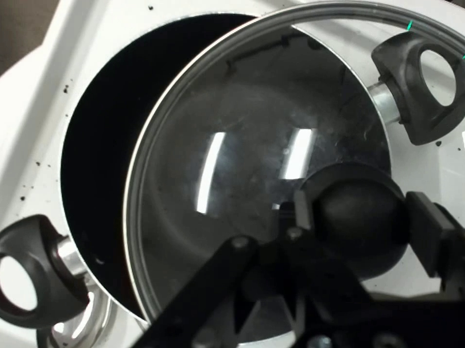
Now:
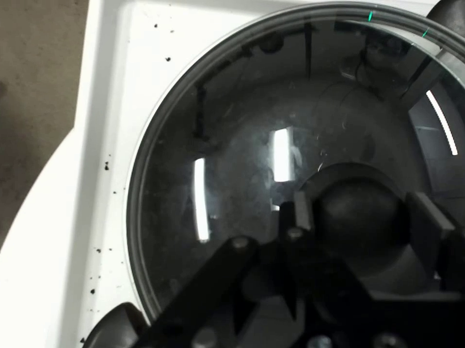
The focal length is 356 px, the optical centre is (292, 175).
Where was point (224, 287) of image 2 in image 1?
on the gripper
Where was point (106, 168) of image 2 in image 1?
[64, 91]
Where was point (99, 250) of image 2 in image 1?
[38, 164]
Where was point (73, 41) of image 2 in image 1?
out of view
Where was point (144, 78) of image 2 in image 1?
[123, 18]
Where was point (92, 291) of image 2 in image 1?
[22, 198]
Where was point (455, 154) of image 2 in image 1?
hidden
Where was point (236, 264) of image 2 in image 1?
on the gripper
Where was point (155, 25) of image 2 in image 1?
out of view
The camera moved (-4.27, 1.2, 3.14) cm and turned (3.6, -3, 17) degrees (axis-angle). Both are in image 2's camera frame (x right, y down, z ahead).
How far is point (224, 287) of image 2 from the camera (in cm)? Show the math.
Same point in image 1: it moves with the camera, so can't triangulate
Estimated depth ≈ 9.7 cm
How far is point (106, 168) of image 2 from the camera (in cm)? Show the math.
Same point in image 1: (64, 91)
Lens distortion: small
Without the rotation = (64, 91) rotated by (-3.6, 3, -17) degrees = (80, 181)
Shift in x = 80 - 106 = -26 px
Pixels from centre = 80 - 292 = -212 px
Depth = (focal length * move right - pixels from centre * move ahead) / shift = (356 * (-4.27) - (-212) * 3.14) / (-26) = (-1520.12 - (-665.68)) / (-26) = -854.44 / (-26) = 32.9 cm
